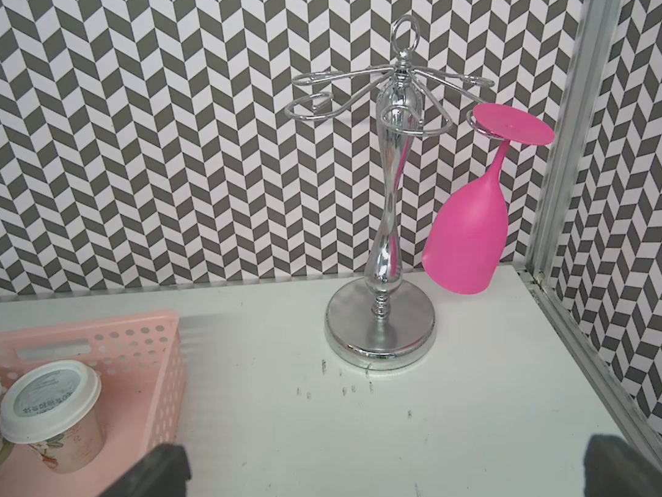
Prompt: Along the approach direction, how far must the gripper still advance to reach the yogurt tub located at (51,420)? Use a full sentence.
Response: Along the tool axis, the yogurt tub located at (51,420) sits beyond the tool tip by 0.173m.

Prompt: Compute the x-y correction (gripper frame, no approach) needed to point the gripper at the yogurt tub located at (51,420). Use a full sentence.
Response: The in-plane displacement from the gripper axis to the yogurt tub located at (51,420) amounts to 0.264m to the left and 0.207m down.

